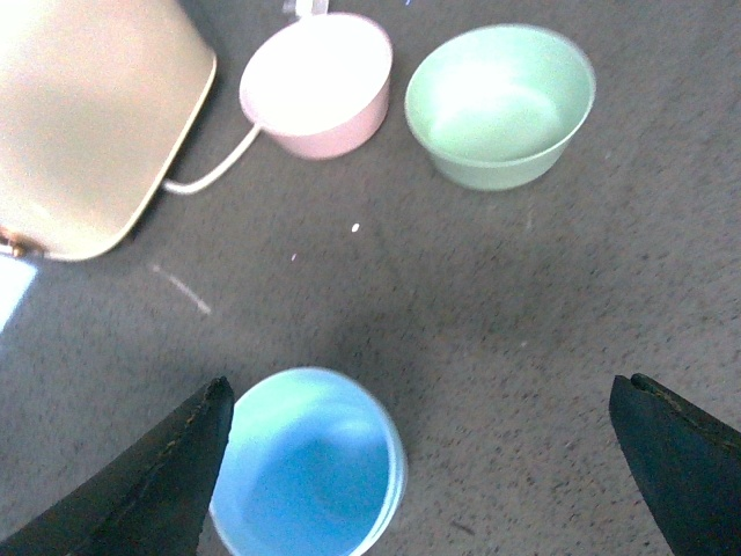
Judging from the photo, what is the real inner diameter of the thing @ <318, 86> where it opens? 0.11 metres
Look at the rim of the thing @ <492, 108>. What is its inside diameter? 0.12 metres
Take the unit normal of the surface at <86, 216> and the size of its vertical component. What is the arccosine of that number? 81°
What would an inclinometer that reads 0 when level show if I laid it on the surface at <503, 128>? 2°
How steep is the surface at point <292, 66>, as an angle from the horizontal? 57°
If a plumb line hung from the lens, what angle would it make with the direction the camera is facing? 27°
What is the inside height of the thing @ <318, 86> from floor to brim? 0.04 metres
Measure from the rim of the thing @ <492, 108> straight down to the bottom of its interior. 0.04 metres
